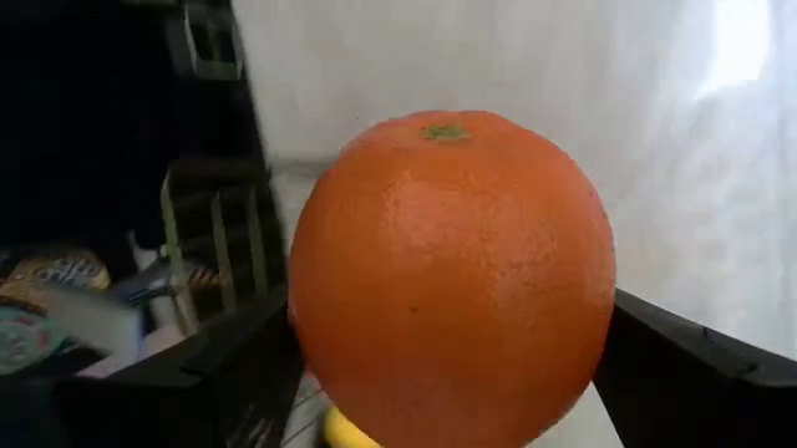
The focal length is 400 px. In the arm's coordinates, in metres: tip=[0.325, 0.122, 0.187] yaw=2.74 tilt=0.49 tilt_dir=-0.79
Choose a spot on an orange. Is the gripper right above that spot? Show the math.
Orange: at (451, 276)
Spot straight below the gripper: (442, 294)
Error right in the image ~ 0.015 m
Error up in the image ~ 0.017 m
Image right, in the arm's axes = (cos(yaw), sin(yaw)) = (cos(2.74), sin(2.74)) = (-0.920, 0.391)
Image up, in the arm's axes = (-sin(yaw), cos(yaw)) = (-0.391, -0.920)
Move = error right * image right + error up * image up = 0.015 * (-0.920, 0.391) + 0.017 * (-0.391, -0.920) = (-0.020, -0.010) m
New position = tip + move = (0.325, 0.122) + (-0.020, -0.010) = (0.305, 0.112) m
Length of the move = sqrt((-0.020)**2 + (-0.010)**2) = 0.022 m
Lined up (within 0.02 m)? 0.022 >= 0.02, so no
